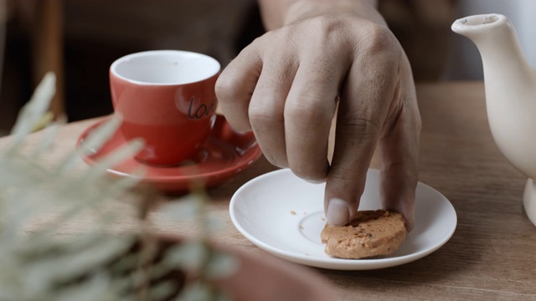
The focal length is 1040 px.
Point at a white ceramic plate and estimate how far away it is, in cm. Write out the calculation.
Location: (303, 221)
Opposite edges: (231, 212), (452, 231)
Span in pixels = sqrt((452 - 231)^2 + (231 - 212)^2) = 222 px
Real span ≈ 14.1 cm
Depth = focal length * real span / span in pixels = 1040 * 14.1 / 222 = 66.1 cm
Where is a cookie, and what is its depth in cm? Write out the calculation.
Location: (366, 235)
Opposite edges: (322, 242), (404, 227)
Span in pixels = sqrt((404 - 322)^2 + (242 - 227)^2) = 83 px
Real span ≈ 4.9 cm
Depth = focal length * real span / span in pixels = 1040 * 4.9 / 83 = 61.4 cm
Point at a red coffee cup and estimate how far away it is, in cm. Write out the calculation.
Location: (165, 102)
Opposite edges: (153, 51), (180, 163)
Span in pixels = sqrt((180 - 153)^2 + (163 - 51)^2) = 115 px
Real span ≈ 8.0 cm
Depth = focal length * real span / span in pixels = 1040 * 8.0 / 115 = 72.3 cm
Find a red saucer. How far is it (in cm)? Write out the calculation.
Location: (203, 170)
Opposite edges: (86, 162), (260, 154)
Span in pixels = sqrt((260 - 86)^2 + (162 - 154)^2) = 174 px
Real span ≈ 12.6 cm
Depth = focal length * real span / span in pixels = 1040 * 12.6 / 174 = 75.3 cm
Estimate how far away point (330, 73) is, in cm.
61.7
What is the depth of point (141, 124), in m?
0.72
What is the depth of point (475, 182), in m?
0.73
